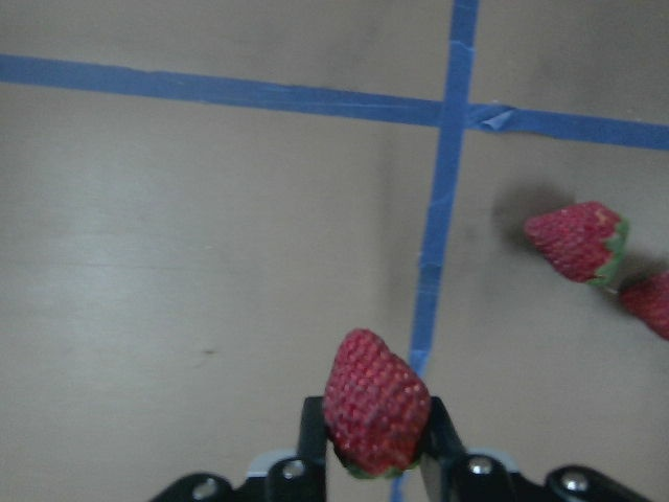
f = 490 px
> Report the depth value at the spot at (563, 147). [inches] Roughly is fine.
Its depth is about 8 in.
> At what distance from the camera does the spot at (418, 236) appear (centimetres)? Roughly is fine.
Roughly 21 cm from the viewpoint.
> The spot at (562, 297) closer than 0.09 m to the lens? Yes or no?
no
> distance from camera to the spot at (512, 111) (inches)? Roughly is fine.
The depth is 8 in.
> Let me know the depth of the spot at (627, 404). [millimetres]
I'd say 229 mm.
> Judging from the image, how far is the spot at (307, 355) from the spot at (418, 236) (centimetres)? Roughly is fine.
Best guess: 7 cm.
